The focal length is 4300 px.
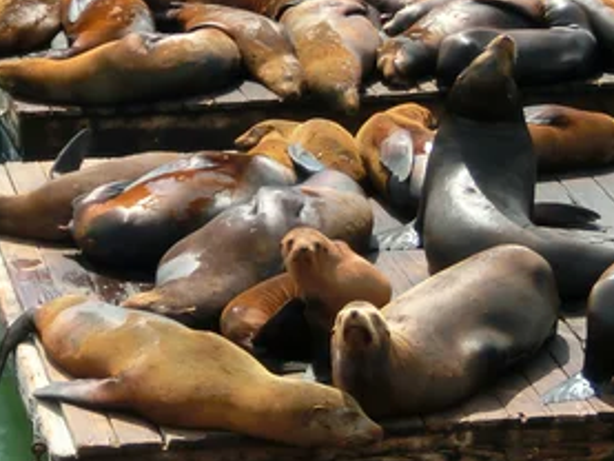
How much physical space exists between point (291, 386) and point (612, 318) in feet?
2.78

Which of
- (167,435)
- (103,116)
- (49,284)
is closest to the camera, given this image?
(167,435)

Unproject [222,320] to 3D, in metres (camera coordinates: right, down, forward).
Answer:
(-0.21, 0.22, 10.72)

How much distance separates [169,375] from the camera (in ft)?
32.7

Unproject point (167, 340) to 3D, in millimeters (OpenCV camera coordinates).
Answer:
(-328, 258, 10111)

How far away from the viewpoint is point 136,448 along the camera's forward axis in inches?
384

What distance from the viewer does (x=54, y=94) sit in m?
14.9

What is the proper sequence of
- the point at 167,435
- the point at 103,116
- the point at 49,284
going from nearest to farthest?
the point at 167,435 < the point at 49,284 < the point at 103,116

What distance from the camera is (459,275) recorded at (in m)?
10.7

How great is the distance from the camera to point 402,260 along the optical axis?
11.9 m

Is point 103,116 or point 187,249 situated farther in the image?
point 103,116

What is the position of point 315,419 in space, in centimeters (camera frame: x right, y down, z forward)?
(2, 43, 983)

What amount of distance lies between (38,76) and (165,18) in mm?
1227

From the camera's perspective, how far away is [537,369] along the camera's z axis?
1060cm

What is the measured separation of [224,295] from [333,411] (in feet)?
3.90

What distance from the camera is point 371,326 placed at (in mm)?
9822

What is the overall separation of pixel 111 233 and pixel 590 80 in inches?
157

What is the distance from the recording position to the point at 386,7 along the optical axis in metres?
16.7

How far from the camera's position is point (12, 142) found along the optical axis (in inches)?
616

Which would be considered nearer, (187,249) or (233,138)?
(187,249)

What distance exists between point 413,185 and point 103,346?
98.6 inches

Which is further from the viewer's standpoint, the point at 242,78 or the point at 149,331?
the point at 242,78

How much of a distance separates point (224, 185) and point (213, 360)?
2.01m
